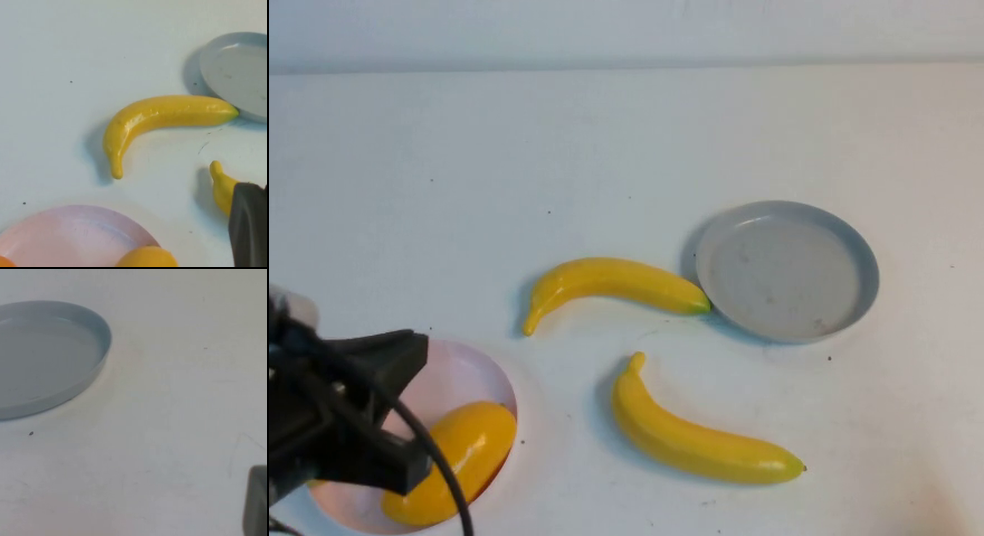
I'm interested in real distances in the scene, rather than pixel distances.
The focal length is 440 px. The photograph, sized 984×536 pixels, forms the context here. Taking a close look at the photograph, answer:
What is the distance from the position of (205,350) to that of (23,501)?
0.227 meters

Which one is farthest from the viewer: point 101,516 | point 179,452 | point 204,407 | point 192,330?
point 192,330

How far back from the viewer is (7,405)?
37.6 centimetres

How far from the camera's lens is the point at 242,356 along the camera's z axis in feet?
1.360

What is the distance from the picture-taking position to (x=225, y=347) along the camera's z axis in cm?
42.7

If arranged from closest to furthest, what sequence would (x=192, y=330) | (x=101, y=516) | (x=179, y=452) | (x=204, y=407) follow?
(x=101, y=516), (x=179, y=452), (x=204, y=407), (x=192, y=330)

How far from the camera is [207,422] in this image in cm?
34.7

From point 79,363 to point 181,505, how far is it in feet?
0.617

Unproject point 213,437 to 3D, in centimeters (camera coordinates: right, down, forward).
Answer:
(6.0, 2.6, 33.3)

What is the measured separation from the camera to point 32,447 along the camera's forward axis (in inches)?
13.27

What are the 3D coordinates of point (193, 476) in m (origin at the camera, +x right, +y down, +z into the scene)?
(0.041, 0.051, 0.305)

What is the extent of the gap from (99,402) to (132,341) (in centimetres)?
10.1

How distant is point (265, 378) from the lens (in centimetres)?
38.6

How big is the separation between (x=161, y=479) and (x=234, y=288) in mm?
304

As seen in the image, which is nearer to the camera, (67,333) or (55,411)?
(55,411)

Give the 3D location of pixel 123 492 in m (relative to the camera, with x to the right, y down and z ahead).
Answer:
(-0.007, 0.061, 0.297)

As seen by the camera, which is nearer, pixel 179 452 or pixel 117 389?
pixel 179 452

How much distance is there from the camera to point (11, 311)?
482mm

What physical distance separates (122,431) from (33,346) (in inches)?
6.36

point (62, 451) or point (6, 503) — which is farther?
point (62, 451)

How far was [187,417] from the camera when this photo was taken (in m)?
0.352

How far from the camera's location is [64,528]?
10.89 inches

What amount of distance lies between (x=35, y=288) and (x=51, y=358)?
17.6 centimetres
